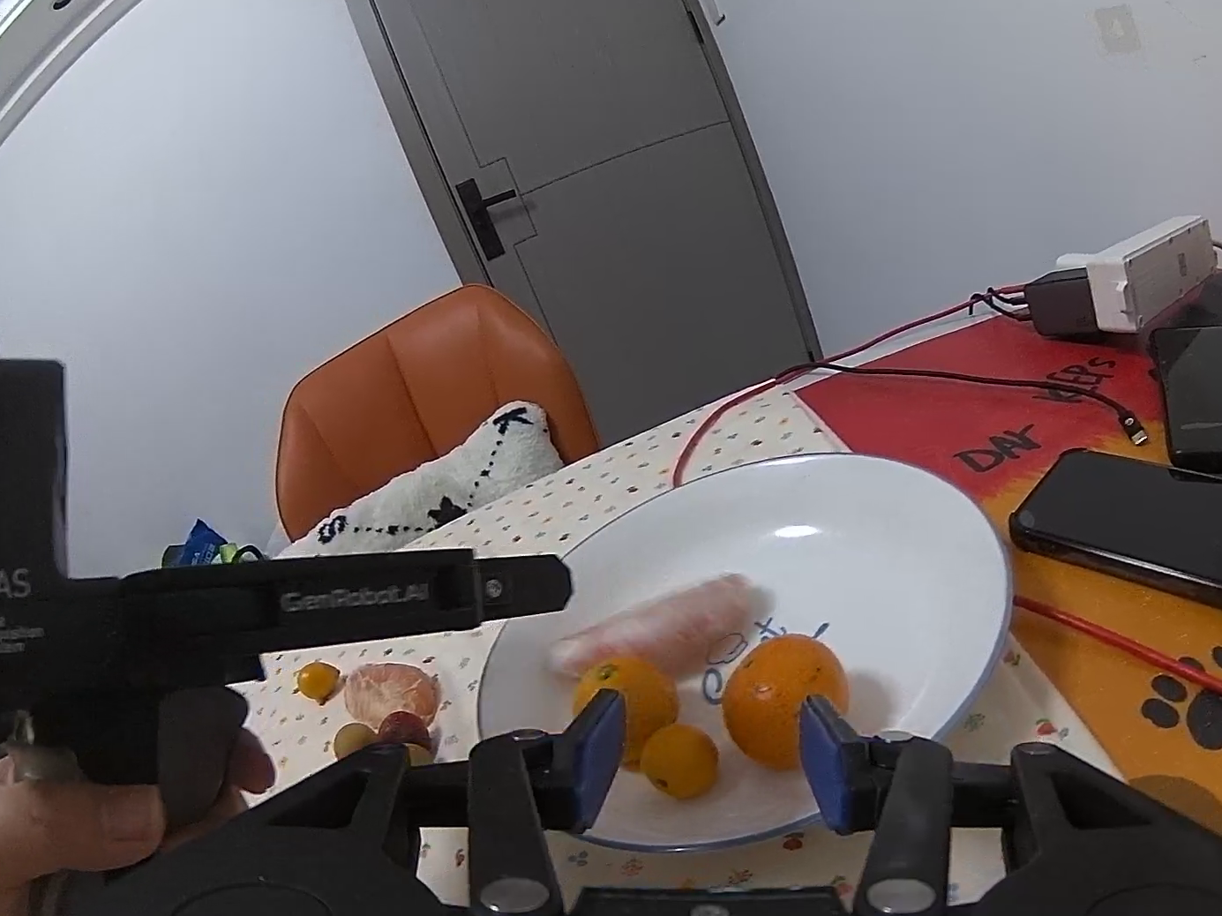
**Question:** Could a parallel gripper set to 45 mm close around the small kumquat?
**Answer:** yes

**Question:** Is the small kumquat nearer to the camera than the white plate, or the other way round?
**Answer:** the small kumquat

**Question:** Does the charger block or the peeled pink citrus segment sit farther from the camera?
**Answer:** the charger block

